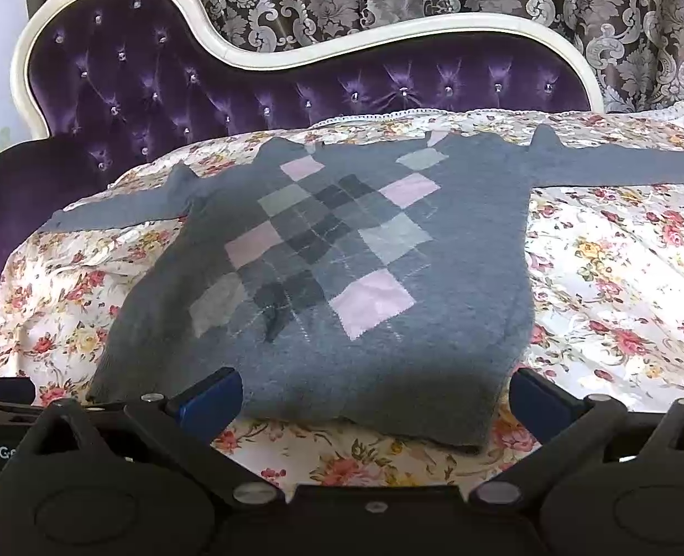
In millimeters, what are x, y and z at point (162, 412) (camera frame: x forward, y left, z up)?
(82, 40, -30)

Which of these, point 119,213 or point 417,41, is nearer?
point 119,213

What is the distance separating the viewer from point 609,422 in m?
0.07

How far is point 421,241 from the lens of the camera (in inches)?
13.22

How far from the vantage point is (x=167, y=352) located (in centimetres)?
27.1

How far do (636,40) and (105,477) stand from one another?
91.0 centimetres

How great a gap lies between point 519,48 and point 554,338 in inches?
24.55

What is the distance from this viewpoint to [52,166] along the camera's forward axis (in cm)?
65.9

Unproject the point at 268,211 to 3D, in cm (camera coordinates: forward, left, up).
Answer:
(43.5, 7.9, 7.1)

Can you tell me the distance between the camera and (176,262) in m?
0.38

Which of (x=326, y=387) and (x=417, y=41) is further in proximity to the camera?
(x=417, y=41)

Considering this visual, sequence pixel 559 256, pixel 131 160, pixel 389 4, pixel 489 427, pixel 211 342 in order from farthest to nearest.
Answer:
pixel 131 160
pixel 389 4
pixel 559 256
pixel 211 342
pixel 489 427

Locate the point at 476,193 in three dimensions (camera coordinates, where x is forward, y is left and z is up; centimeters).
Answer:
(38.5, -13.2, 8.4)

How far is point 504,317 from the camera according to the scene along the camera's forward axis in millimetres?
241

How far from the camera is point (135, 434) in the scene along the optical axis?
76 millimetres

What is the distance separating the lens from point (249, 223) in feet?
1.39

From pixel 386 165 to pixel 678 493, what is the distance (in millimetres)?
475

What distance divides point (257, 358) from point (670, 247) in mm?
365

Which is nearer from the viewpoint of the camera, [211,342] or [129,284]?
[211,342]

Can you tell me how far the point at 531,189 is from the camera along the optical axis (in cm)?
37.6

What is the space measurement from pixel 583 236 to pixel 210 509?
363 mm

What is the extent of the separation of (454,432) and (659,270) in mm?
252

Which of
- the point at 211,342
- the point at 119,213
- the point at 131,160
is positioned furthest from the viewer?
the point at 131,160
